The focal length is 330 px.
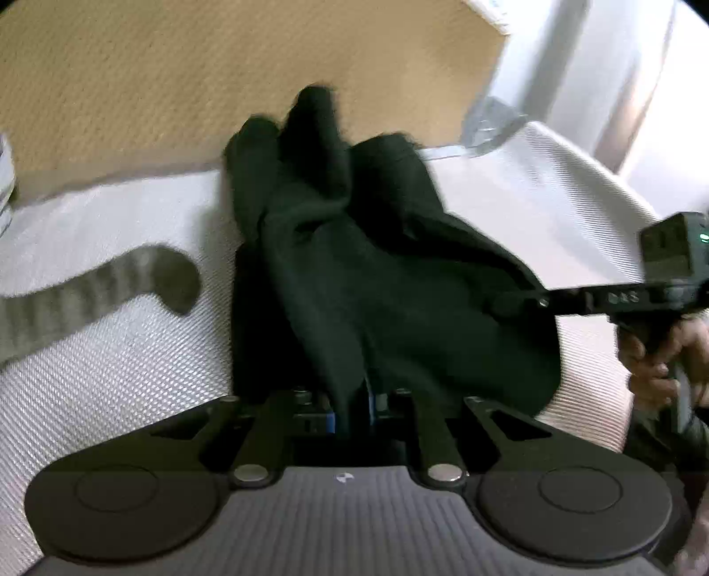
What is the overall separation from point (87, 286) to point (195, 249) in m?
0.12

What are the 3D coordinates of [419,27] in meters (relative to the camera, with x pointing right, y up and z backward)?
(0.147, 0.525, -0.478)

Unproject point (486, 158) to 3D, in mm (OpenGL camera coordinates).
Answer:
(335, 329, -685)

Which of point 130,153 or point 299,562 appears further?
point 130,153

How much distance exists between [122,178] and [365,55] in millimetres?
446

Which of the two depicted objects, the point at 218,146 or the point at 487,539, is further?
the point at 218,146

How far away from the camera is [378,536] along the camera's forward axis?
4.4cm

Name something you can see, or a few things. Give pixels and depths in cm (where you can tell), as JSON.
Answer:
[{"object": "crumpled black garment", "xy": [376, 288]}, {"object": "tan woven headboard", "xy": [177, 88], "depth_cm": 34.2}]

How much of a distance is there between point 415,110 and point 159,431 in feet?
2.30

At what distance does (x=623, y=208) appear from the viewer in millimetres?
520

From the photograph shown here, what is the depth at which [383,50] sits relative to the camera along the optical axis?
483 mm

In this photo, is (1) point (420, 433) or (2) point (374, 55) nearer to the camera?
(1) point (420, 433)

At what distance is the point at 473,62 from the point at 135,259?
0.77 metres

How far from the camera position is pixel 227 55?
0.36m

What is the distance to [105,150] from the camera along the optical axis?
0.32 m

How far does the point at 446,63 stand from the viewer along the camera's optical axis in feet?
1.82

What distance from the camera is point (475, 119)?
70.0cm

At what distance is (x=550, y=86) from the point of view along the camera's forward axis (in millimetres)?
873
